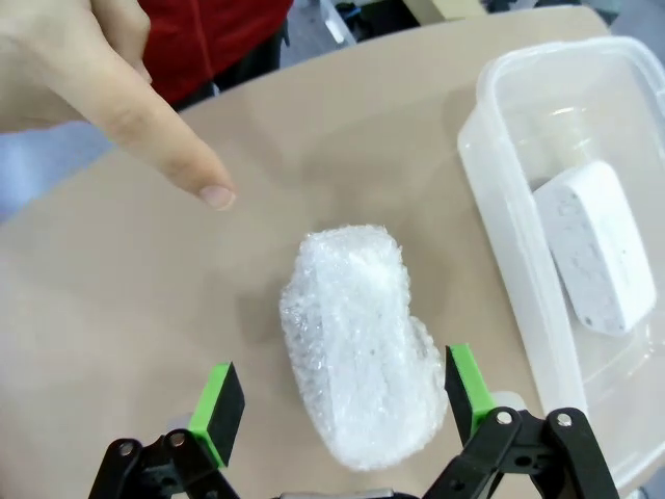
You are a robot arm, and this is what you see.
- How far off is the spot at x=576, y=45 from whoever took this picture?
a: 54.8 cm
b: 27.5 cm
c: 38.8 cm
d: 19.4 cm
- d
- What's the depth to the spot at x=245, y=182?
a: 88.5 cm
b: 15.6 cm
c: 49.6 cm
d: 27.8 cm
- d
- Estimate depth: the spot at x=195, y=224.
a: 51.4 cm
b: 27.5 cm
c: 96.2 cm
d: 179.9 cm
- b
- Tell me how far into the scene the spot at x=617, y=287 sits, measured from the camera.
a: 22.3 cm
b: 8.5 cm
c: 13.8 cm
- a
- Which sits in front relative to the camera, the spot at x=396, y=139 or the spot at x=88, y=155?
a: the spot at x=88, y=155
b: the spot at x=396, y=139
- b
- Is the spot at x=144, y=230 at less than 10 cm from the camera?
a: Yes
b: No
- b
